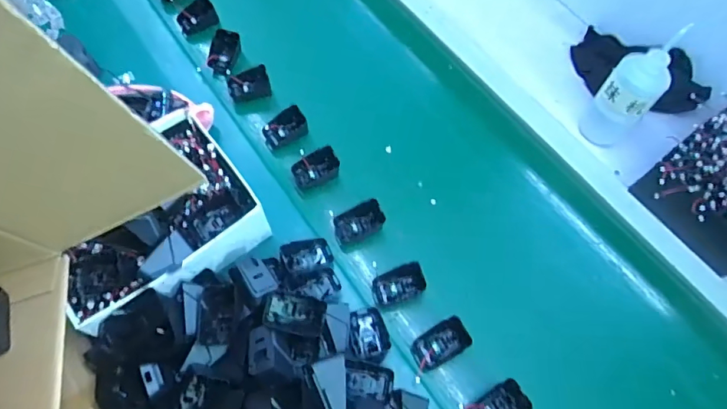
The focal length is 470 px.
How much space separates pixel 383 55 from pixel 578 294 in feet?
1.884

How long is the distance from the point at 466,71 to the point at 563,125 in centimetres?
22.6

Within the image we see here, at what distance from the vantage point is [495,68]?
103.8 cm

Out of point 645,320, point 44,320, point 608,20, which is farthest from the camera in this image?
point 608,20

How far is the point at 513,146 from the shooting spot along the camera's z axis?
787 mm

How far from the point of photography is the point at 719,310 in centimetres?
66.6

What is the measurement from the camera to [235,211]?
0.611m

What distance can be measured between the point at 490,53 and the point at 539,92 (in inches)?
6.24

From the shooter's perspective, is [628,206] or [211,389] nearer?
[211,389]

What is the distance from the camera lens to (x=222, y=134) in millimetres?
768

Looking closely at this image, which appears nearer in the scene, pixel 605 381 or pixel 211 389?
pixel 211 389

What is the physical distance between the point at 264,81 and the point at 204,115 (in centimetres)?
12.0

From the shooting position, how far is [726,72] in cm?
84.3

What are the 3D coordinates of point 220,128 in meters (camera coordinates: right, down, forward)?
(-0.232, -0.124, 0.776)

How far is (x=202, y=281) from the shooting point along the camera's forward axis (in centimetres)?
58.9

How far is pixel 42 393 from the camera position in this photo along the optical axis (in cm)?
46.7

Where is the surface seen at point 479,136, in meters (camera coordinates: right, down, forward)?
(0.200, -0.117, 0.804)

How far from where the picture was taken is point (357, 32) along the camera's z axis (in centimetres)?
98.3

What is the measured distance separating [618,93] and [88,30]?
912 mm

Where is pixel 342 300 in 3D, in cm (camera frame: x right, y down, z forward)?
(-2.8, 12.7, 63.0)

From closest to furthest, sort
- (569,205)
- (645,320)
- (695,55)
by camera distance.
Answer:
(645,320), (569,205), (695,55)

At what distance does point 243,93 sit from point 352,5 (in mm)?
359

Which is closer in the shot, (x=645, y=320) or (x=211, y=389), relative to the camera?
(x=211, y=389)
